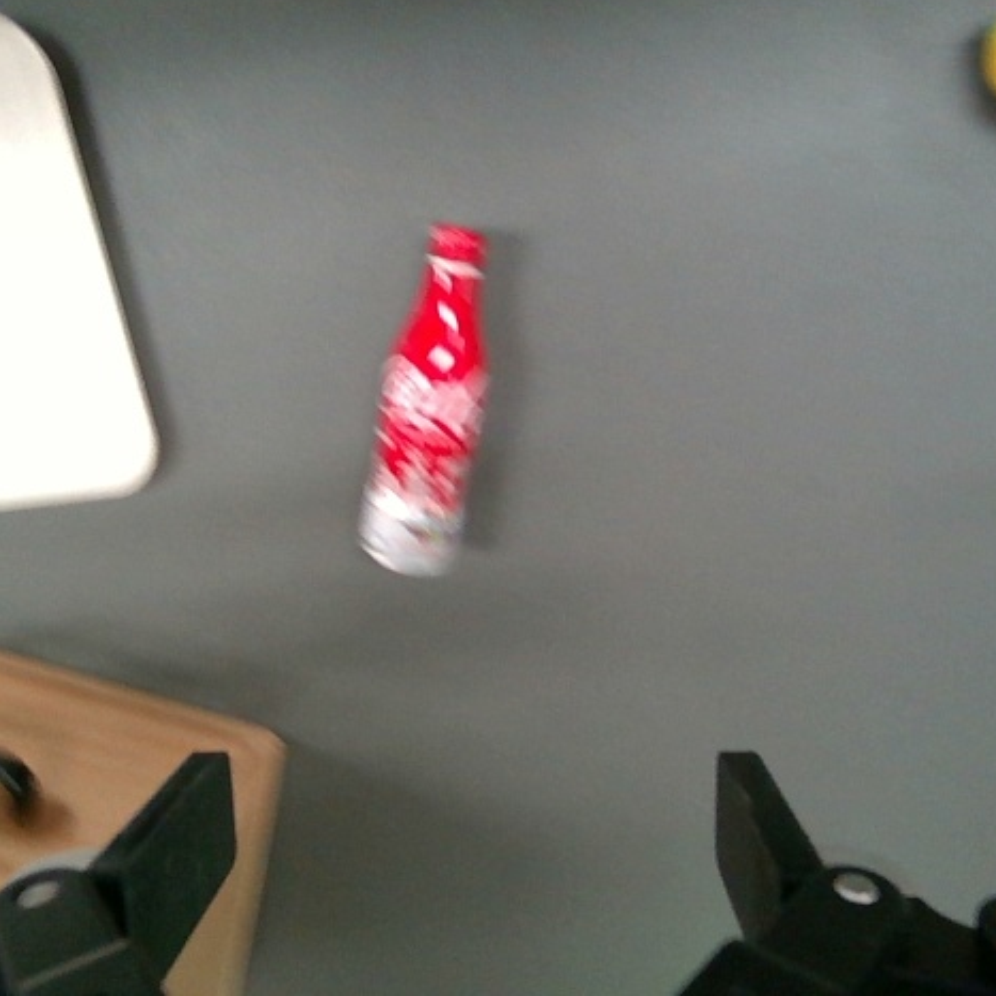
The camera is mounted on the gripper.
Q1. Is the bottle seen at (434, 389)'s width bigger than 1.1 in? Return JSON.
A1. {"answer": true}

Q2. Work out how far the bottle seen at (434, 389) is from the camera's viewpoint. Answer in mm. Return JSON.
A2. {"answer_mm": 426}

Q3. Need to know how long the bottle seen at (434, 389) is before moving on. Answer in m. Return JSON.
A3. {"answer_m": 0.189}

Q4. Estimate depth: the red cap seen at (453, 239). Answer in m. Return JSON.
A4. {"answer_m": 0.423}

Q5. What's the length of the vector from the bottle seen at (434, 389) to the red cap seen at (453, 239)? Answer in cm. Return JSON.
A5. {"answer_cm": 7.7}

